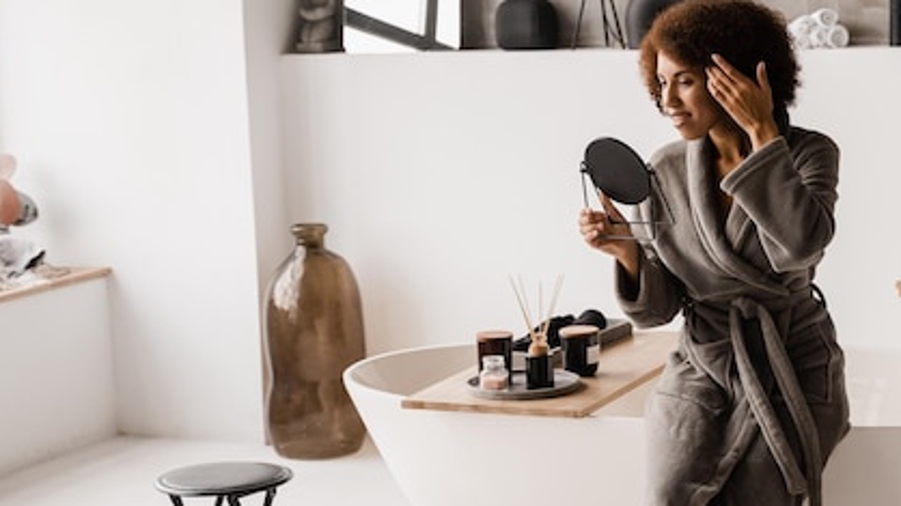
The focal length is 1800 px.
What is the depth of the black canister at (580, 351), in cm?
391.3
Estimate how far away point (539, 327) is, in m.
3.703
